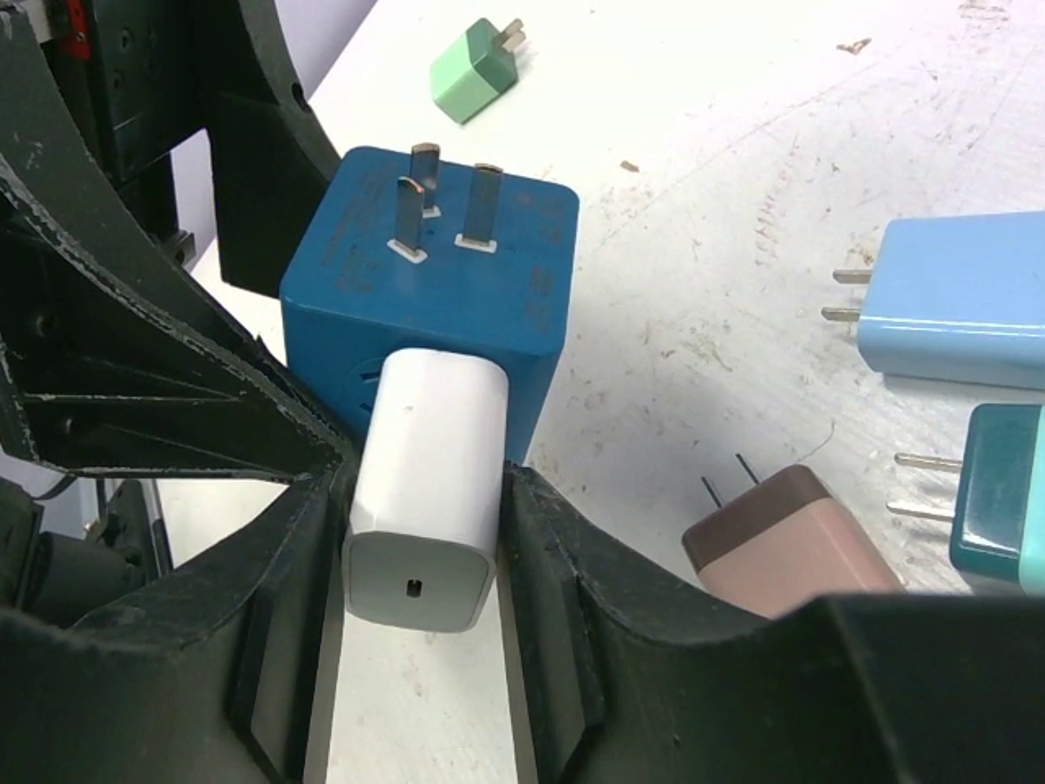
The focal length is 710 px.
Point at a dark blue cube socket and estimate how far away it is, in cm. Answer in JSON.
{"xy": [477, 302], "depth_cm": 14.6}
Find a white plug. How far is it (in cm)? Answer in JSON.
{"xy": [428, 489], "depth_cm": 12.2}
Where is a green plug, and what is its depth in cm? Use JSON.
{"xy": [477, 66], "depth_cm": 39.4}
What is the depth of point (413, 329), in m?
0.141
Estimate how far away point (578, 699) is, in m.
0.066
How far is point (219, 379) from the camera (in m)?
0.158
